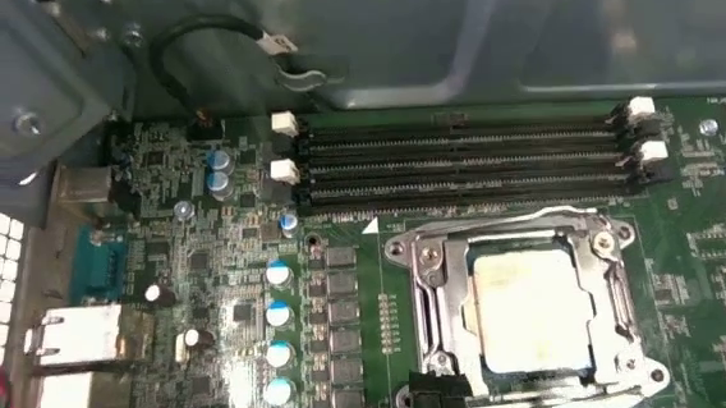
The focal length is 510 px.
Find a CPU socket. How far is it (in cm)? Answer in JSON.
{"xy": [520, 296], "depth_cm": 19.1}
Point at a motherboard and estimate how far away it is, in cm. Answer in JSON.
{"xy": [603, 260], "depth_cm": 20.1}
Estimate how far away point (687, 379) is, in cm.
19.3
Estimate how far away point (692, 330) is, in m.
0.200
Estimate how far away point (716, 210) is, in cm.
21.8
